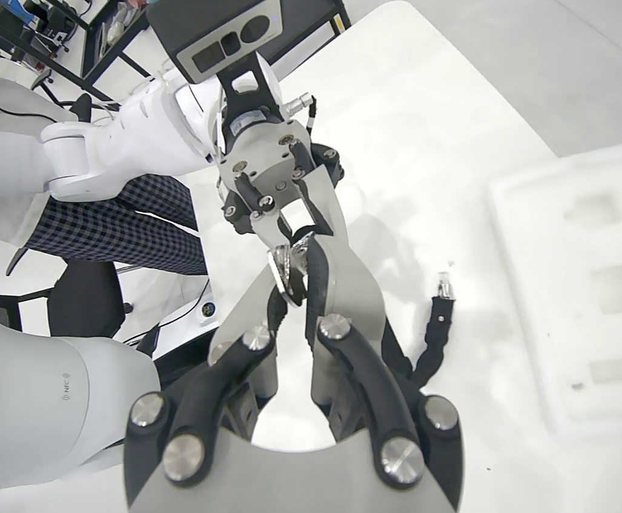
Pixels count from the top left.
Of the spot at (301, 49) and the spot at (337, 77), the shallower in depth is the spot at (337, 77).
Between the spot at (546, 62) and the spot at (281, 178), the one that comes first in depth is the spot at (281, 178).
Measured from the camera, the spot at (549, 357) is 31 cm away.
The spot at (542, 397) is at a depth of 33 cm.
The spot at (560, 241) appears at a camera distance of 34 cm.
